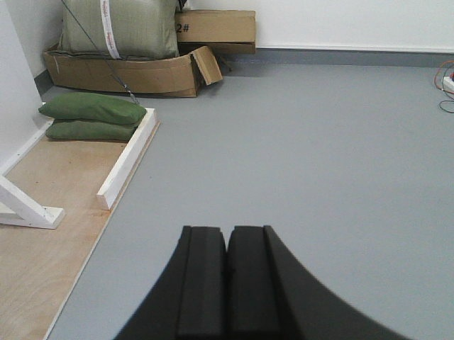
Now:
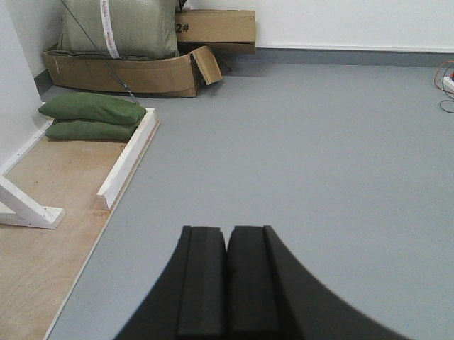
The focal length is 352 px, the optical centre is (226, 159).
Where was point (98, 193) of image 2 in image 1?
[98, 193]
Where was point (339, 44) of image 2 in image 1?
[339, 45]
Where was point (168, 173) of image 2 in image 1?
[168, 174]
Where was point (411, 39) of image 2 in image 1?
[412, 39]
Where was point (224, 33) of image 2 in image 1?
[224, 33]
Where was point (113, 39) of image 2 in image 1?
[114, 39]
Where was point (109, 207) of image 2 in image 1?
[109, 207]
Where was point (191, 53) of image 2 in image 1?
[192, 53]
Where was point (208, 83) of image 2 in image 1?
[208, 83]
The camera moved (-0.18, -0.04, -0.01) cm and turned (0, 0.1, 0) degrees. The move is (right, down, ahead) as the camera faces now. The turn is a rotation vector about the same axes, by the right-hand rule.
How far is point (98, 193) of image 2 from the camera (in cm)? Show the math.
In image 1: (98, 193)
Lens distortion: small
With the camera's turn undone = (98, 193) rotated by (0, -0.1, 0) degrees = (97, 193)
Parallax in x = 97 - 98 = -1 px, too small to triangulate
Depth ≈ 131.8 cm
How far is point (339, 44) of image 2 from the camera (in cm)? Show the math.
In image 1: (339, 45)
Lens distortion: small
With the camera's turn undone = (339, 45) rotated by (0, -0.1, 0) degrees = (338, 45)
Parallax in x = 338 - 339 = -1 px, too small to triangulate
Depth ≈ 238.0 cm
